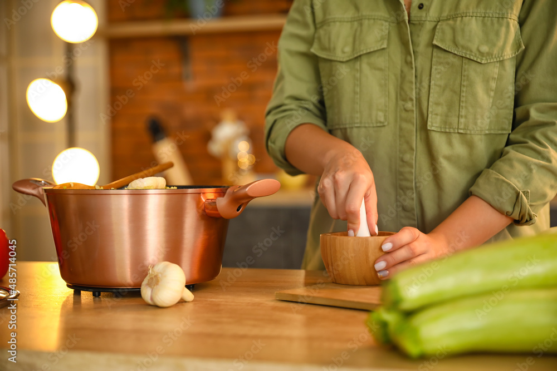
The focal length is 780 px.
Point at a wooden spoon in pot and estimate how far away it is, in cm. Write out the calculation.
Pixel: (118, 182)
Endpoints: (52, 188), (172, 165)
Size in the image = √((172 − 52)² + (188 − 165)²) = 122 px
Physical size ≈ 17.0 cm
Depth = focal length × physical size / size in the image = 780 × 17.0 / 122 = 108.7 cm
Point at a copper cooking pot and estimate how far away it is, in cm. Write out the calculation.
Pixel: (141, 229)
Endpoints: (52, 234), (277, 189)
Size in the image = √((277 − 52)² + (234 − 189)²) = 229 px
Physical size ≈ 29.8 cm
Depth = focal length × physical size / size in the image = 780 × 29.8 / 229 = 101.5 cm
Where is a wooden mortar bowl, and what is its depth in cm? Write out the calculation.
Pixel: (352, 257)
Endpoints: (321, 253), (375, 260)
Size in the image = √((375 − 321)² + (260 − 253)²) = 54 px
Physical size ≈ 7.3 cm
Depth = focal length × physical size / size in the image = 780 × 7.3 / 54 = 105.4 cm
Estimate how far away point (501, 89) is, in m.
1.28
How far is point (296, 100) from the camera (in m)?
1.44
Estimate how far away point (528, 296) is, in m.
0.79
